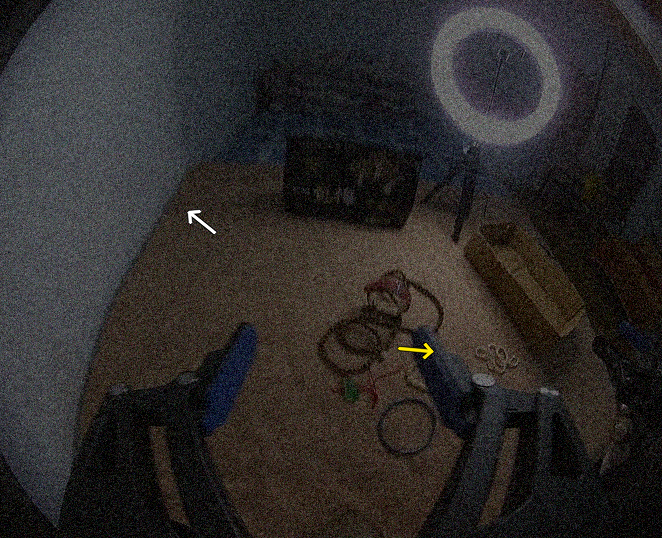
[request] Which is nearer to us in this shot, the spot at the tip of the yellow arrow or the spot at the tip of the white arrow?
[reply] The spot at the tip of the yellow arrow
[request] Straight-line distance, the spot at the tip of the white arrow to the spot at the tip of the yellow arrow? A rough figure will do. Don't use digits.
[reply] Four hundred eighty-two millimetres
